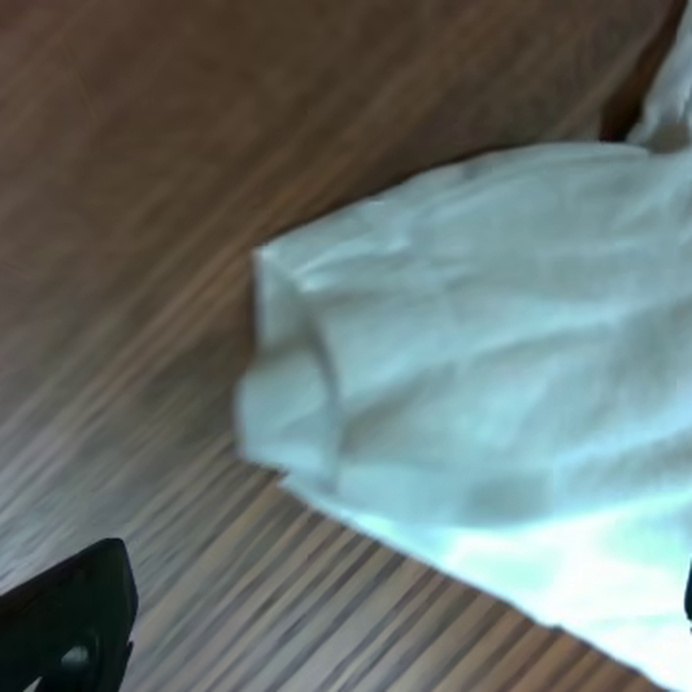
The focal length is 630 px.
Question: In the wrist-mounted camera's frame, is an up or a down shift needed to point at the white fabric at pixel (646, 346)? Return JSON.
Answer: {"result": "up"}

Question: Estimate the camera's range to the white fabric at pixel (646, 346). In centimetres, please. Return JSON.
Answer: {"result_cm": 13.1}

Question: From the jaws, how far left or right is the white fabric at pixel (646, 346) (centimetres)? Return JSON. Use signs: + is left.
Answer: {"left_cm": -4.7}

